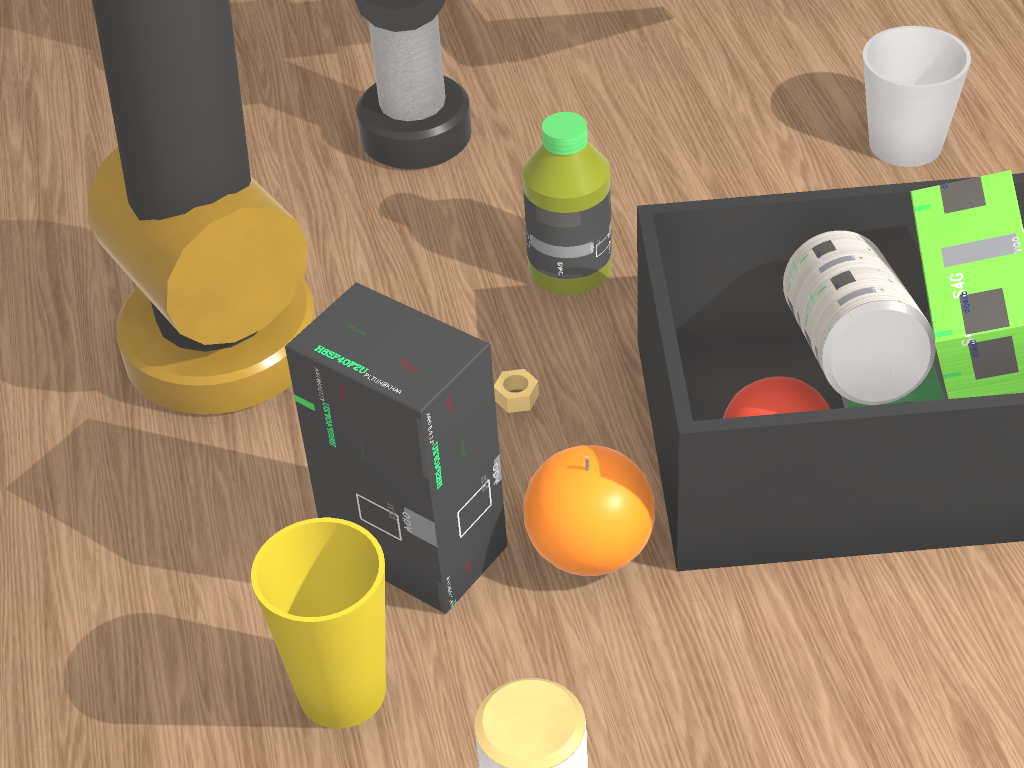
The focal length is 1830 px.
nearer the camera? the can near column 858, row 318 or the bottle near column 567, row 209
The can
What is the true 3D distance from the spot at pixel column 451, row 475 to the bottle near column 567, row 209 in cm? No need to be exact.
27 cm
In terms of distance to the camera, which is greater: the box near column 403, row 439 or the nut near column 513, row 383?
The nut
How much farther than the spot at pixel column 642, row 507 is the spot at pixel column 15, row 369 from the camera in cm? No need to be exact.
19 cm
